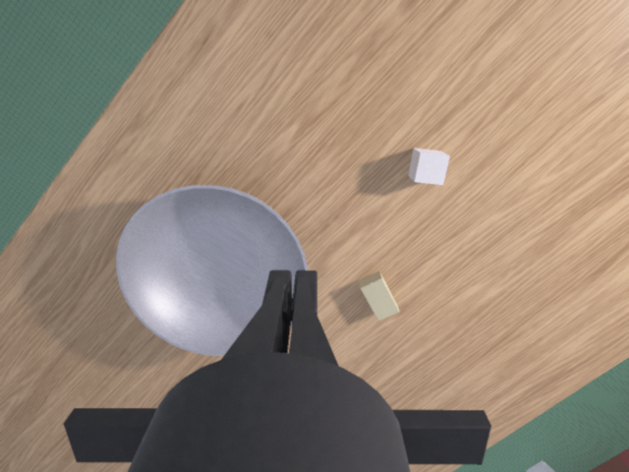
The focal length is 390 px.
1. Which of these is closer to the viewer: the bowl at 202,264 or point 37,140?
bowl at 202,264
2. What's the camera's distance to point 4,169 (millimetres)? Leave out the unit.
1244
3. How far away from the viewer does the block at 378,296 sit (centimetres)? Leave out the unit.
45.2
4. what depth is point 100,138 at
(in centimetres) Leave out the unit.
40.6
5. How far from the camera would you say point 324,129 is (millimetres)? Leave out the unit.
402
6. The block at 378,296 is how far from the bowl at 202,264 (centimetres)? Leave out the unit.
20.6
